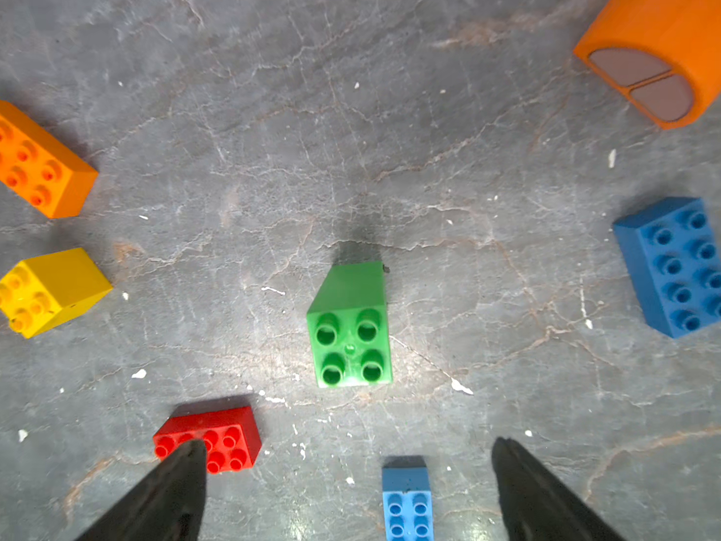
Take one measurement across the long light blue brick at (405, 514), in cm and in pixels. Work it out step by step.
Real size ≈ 3.2 cm
Edges: (384, 515), (432, 513)
Size in pixels = √((432 - 384)² + (515 - 513)²) = 48 px
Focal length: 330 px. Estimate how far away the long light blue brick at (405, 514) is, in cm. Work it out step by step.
Depth = focal length · real size / size in pixels = 330 · 3.2 / 48 = 22.0 cm
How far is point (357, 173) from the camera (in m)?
0.191
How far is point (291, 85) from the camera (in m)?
0.184
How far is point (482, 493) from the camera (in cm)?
23.3
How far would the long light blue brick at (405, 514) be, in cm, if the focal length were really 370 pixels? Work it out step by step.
Depth = focal length · real size / size in pixels = 370 · 3.2 / 48 = 24.7 cm
